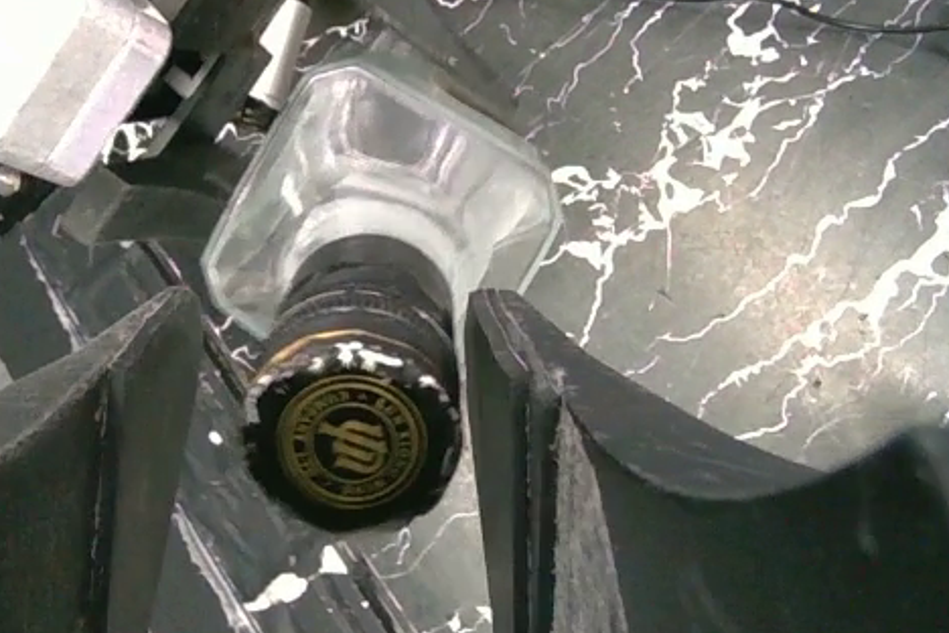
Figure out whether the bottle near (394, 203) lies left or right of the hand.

I'm going with right.

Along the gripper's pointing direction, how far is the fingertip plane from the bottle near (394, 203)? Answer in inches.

Roughly 1.2 in.

